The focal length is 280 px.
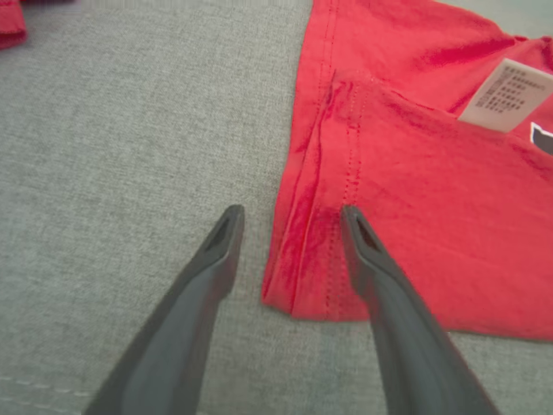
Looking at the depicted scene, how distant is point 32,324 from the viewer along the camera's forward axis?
0.302 feet

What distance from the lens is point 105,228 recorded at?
104mm

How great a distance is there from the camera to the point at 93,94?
0.124 metres

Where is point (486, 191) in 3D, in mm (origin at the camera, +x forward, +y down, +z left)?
(126, -8, -98)

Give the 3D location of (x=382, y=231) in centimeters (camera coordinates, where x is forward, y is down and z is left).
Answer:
(11.4, 1.0, -4.3)

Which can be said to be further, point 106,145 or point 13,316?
point 106,145

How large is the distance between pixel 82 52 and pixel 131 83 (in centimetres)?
3.3

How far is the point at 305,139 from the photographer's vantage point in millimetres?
127

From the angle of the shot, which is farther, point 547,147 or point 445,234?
point 547,147

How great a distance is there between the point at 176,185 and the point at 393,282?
0.283 ft

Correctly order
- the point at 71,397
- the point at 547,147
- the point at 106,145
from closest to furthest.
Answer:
the point at 71,397 → the point at 106,145 → the point at 547,147

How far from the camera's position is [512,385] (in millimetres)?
103

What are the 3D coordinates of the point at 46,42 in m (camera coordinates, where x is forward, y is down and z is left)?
(0.134, -0.082, 0.114)

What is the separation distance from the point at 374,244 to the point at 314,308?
1.33 inches

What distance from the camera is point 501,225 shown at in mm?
123

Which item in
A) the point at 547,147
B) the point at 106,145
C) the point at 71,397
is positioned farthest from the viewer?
the point at 547,147

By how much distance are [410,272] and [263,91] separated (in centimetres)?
10.7

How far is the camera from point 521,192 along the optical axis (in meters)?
0.129

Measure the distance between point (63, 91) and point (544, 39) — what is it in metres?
0.310

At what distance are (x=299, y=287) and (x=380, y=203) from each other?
0.049m

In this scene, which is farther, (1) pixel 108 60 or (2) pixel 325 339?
(1) pixel 108 60

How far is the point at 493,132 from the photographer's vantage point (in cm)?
13.1

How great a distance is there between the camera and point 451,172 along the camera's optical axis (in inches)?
4.95
